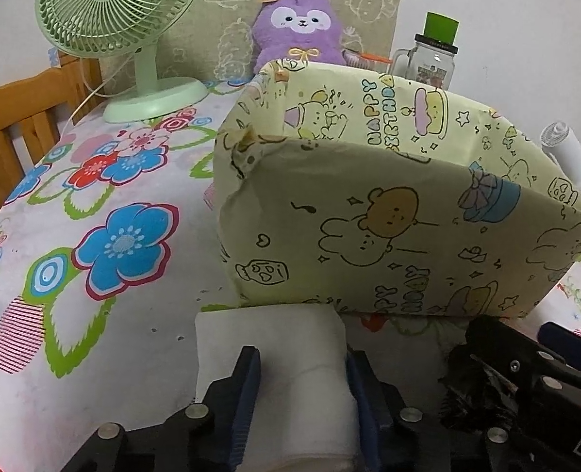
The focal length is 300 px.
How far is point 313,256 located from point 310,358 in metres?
0.04

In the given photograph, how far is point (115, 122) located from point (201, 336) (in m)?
0.38

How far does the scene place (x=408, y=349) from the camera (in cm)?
14.4

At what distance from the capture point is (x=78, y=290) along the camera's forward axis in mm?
159

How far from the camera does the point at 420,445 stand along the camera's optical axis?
0.06m

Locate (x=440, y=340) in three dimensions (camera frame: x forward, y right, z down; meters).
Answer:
(0.148, 0.087, 0.058)

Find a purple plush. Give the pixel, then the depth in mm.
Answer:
(298,33), 369 mm

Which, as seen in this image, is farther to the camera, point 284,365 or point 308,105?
point 308,105

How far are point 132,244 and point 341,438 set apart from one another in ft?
0.59

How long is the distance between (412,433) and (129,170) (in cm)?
30.4

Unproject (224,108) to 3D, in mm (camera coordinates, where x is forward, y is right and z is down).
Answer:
(382, -91, -179)

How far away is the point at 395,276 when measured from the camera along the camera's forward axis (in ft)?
0.42

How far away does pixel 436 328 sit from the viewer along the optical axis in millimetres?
153

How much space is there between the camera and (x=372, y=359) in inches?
5.51

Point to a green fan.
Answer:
(123,23)

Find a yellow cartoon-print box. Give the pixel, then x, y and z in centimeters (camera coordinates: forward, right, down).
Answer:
[395, 212], at (10.0, 3.6, -0.9)

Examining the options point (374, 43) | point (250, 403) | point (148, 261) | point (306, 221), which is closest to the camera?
point (250, 403)

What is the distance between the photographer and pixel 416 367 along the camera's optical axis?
5.40 inches

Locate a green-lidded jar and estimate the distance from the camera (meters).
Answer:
[436, 57], 0.368 meters

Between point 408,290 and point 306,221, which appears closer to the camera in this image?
point 306,221

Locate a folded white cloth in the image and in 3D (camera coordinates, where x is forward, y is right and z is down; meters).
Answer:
(278,367), at (0.109, -0.005, 0.052)

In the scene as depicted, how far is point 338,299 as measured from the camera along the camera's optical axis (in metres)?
0.14
